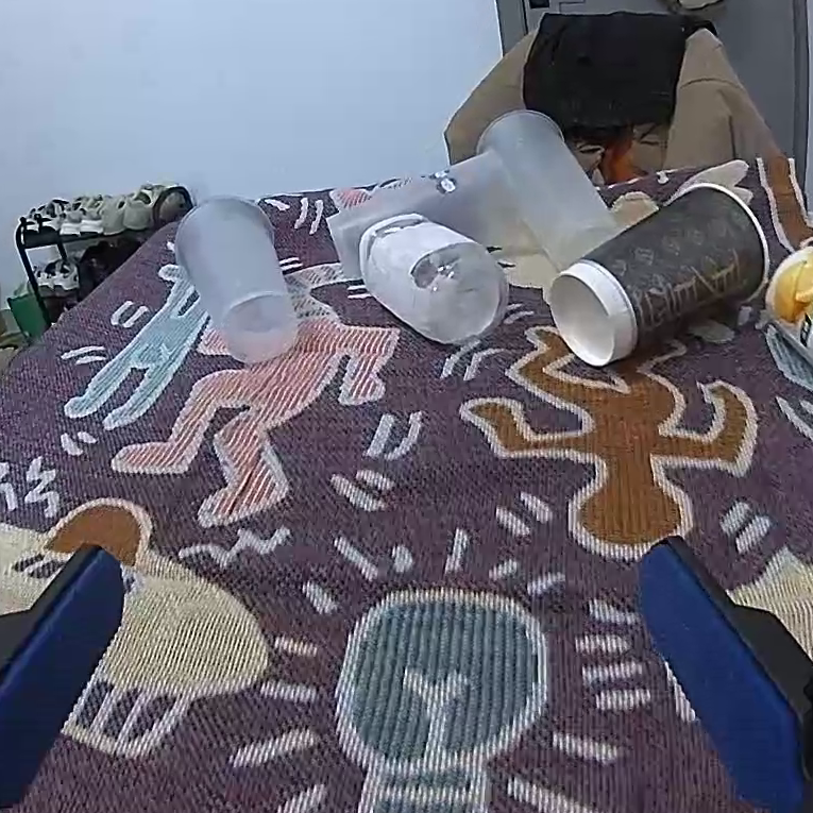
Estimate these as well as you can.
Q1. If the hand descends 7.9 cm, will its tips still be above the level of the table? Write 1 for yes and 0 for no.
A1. 1.

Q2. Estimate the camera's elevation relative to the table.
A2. It's 22.4 cm up.

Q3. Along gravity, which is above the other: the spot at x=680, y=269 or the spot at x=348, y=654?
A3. The spot at x=680, y=269 is higher.

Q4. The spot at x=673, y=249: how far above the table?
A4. Its height is 6.5 cm.

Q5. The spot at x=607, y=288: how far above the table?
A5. It's 5.6 cm up.

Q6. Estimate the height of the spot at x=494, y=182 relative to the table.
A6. Its height is 6.4 cm.

